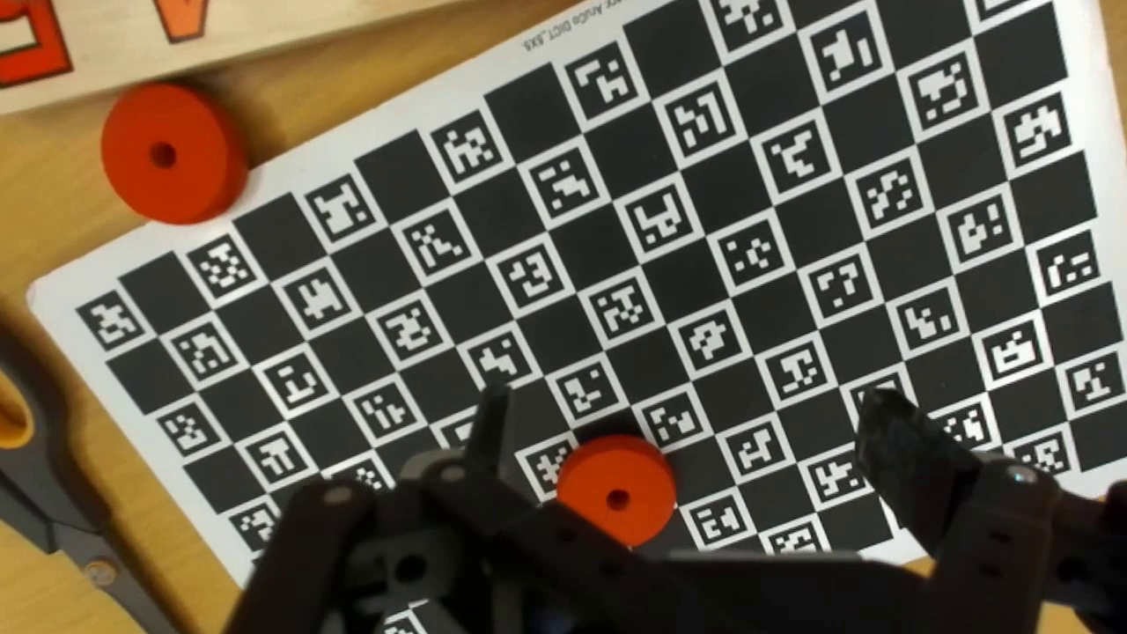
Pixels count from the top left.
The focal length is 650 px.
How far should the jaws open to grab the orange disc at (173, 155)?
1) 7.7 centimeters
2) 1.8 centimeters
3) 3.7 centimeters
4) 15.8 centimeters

3)

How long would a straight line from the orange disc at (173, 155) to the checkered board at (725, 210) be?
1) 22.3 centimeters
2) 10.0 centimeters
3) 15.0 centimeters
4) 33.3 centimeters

3)

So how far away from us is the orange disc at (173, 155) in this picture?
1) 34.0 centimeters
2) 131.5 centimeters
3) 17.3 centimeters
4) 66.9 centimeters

3)

